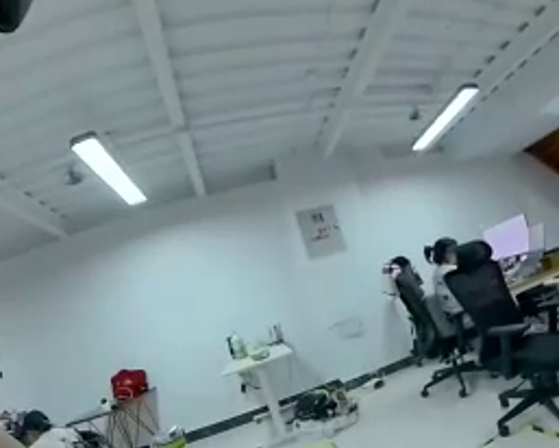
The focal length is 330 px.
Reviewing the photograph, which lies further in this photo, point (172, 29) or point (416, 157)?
point (416, 157)

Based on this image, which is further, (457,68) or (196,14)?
(457,68)

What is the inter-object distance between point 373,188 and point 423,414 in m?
2.902

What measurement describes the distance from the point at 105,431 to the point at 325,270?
3.221 meters

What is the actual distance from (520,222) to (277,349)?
251.3cm

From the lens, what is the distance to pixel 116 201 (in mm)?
4034

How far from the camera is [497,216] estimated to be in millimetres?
4267

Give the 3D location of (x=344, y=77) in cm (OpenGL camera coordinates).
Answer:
(55.4, 135.8, -297.4)

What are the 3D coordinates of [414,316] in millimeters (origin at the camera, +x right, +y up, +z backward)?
(1109, -737, -2479)

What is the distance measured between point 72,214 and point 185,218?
56.55 inches

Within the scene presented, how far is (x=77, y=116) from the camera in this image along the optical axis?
2.496m

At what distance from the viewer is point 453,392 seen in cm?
218.1

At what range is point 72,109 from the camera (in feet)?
7.920

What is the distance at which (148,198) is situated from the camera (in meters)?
4.146

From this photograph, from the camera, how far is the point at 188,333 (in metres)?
3.640

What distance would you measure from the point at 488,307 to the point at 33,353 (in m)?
4.813

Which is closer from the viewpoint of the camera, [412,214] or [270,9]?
[270,9]

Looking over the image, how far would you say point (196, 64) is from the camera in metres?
2.436

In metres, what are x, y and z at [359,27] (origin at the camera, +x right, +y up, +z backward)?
(0.554, 1.526, -2.400)

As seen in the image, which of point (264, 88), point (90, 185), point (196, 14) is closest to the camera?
point (196, 14)

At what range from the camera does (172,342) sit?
360.7 cm

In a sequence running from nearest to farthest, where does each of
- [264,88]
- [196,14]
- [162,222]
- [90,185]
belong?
[196,14] < [264,88] < [90,185] < [162,222]

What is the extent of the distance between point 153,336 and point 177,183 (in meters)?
1.839
